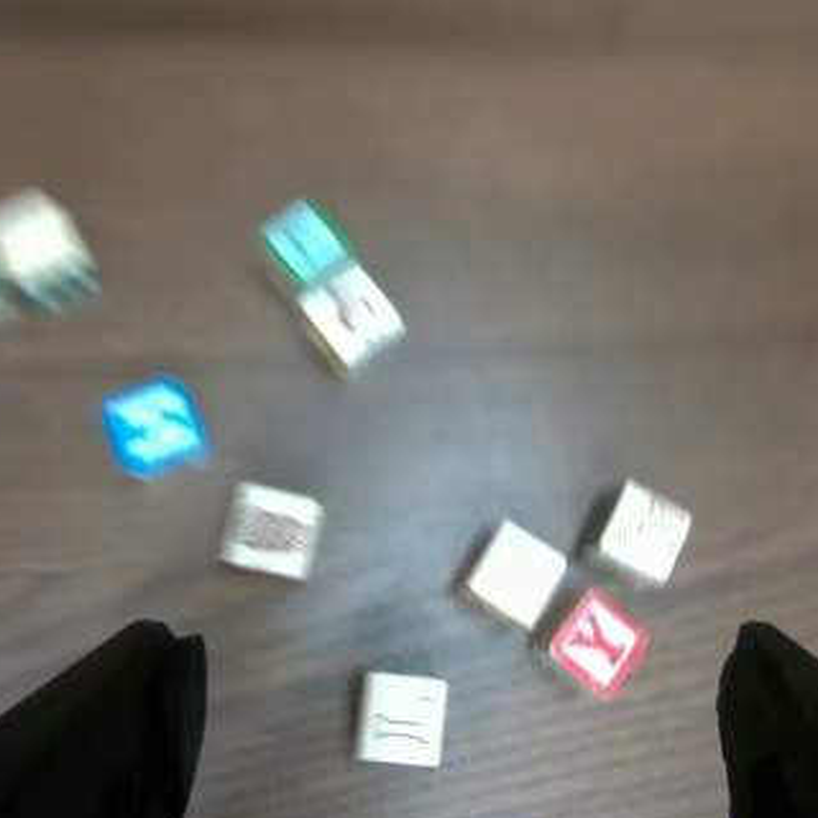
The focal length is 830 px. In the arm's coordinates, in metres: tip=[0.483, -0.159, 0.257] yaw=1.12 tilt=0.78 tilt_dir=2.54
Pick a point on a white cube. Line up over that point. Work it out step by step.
White cube: at (405, 701)
Where the gripper would land: (329, 652)
Gap right in the picture ≈ 0.028 m
Gap up in the picture ≈ -0.018 m
Picture right, in the arm's axes = (cos(yaw), sin(yaw)) = (cos(1.12), sin(1.12)) = (0.436, 0.900)
Picture up, in the arm's axes = (-sin(yaw), cos(yaw)) = (-0.900, 0.436)
Move = gap right × picture right + gap up × picture up = 0.028 × (0.436, 0.900) + (-0.018) × (-0.900, 0.436) = (0.028, 0.017) m
Goal = tip + move = (0.483, -0.159) + (0.028, 0.017) = (0.511, -0.142) m
Distance to move = √(0.028² + 0.017²) = 0.033 m
Already lined up (within 0.02 m)? 0.033 ≥ 0.02, so no
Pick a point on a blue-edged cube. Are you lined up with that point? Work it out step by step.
Blue-edged cube: at (154, 423)
Where the gripper would land: (329, 652)
Gap right in the picture ≈ -0.074 m
Gap up in the picture ≈ 0.083 m
Picture right, in the arm's axes = (cos(yaw), sin(yaw)) = (cos(1.12), sin(1.12)) = (0.436, 0.900)
Picture up, in the arm's axes = (-sin(yaw), cos(yaw)) = (-0.900, 0.436)
Move = gap right × picture right + gap up × picture up = -0.074 × (0.436, 0.900) + 0.083 × (-0.900, 0.436) = (-0.107, -0.030) m
Goal = tip + move = (0.483, -0.159) + (-0.107, -0.030) = (0.376, -0.189) m
Distance to move = √((-0.107)² + (-0.030)²) = 0.111 m
Lined up (within 0.02 m)? 0.111 ≥ 0.02, so no
